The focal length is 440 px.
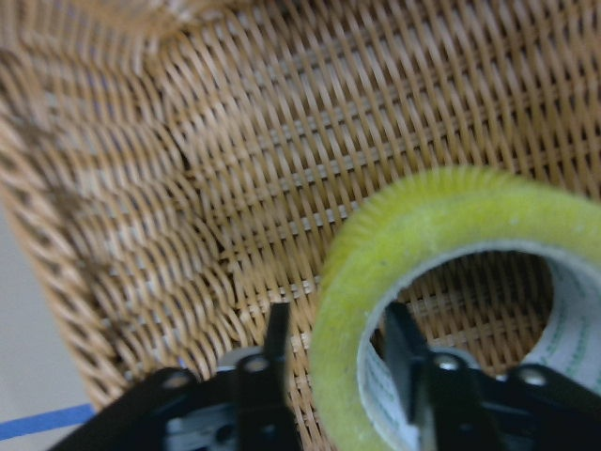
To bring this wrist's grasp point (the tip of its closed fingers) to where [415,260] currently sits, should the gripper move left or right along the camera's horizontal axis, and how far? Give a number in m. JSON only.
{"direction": "right", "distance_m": 0.021}

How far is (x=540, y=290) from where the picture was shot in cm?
18.7

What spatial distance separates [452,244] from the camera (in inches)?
5.11

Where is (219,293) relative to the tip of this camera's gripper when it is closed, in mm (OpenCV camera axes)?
(-51, -8, 35)

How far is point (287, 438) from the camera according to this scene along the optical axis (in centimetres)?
8.6

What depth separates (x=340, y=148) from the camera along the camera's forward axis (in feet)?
0.601

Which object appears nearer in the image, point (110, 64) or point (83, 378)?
point (83, 378)

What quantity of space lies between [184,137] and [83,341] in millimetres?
90

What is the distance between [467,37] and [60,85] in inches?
5.95

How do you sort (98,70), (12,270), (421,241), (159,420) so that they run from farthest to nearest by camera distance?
(12,270) → (98,70) → (421,241) → (159,420)

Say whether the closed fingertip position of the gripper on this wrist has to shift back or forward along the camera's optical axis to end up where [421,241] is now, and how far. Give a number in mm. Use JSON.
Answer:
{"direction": "back", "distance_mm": 28}

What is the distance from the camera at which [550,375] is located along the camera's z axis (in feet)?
0.359

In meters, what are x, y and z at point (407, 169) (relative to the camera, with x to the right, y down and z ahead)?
(0.041, -0.022, 0.182)

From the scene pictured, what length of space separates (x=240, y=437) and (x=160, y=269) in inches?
3.96

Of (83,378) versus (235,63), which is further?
(235,63)

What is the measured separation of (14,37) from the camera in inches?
5.41

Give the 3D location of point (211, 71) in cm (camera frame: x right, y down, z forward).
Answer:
(-4.0, -6.3, 18.1)

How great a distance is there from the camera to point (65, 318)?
0.147 meters

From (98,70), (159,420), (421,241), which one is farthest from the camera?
(98,70)

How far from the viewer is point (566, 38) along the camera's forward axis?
16.7 centimetres

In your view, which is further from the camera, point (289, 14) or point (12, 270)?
point (12, 270)

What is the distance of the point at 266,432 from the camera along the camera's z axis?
88 mm

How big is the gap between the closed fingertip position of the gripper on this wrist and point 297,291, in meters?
0.041

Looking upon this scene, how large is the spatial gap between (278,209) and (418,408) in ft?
0.331

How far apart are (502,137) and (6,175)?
0.583 feet

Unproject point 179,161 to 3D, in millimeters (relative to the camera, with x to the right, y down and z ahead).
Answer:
(-55, -27, 188)

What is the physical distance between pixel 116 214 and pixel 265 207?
59 millimetres
